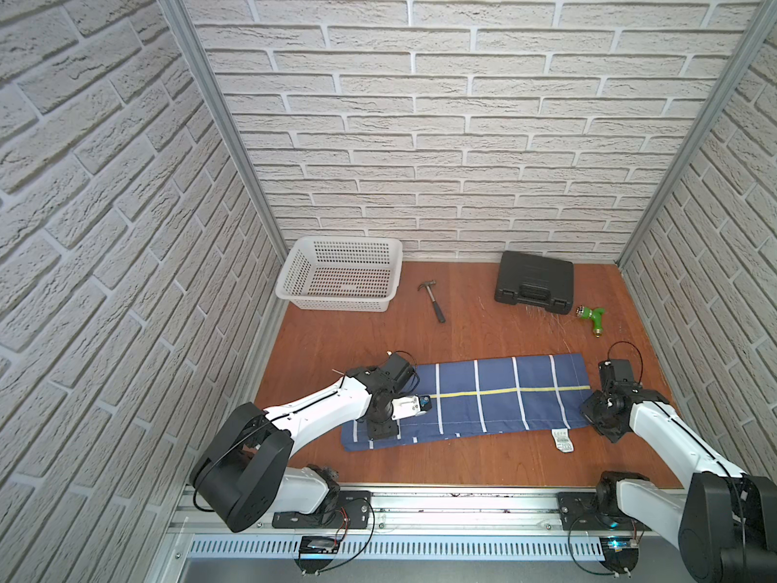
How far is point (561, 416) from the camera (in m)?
0.886
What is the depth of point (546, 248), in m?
1.233
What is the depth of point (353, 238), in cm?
117.5
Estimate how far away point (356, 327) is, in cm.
106.3
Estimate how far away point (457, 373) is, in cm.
95.4
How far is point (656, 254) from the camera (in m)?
1.094
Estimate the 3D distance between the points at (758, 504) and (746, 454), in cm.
47.3
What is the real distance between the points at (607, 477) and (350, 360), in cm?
67.4
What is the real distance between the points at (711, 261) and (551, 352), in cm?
45.1
